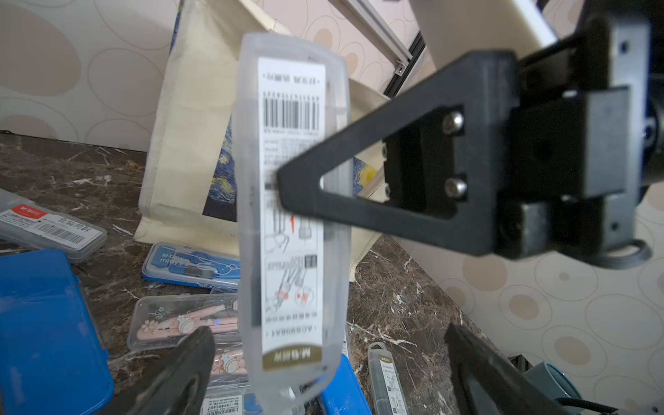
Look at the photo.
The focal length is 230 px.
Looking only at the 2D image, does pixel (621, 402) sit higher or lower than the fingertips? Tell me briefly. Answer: In the 2D image, pixel (621, 402) appears lower than the fingertips.
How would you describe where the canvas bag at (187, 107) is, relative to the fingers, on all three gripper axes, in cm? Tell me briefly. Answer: It needs 13.9 centimeters to the left, 6.7 centimeters up and 18.2 centimeters forward.
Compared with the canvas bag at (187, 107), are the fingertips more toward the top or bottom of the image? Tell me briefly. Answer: The fingertips are nearer the bottom of the image than the canvas bag at (187, 107).
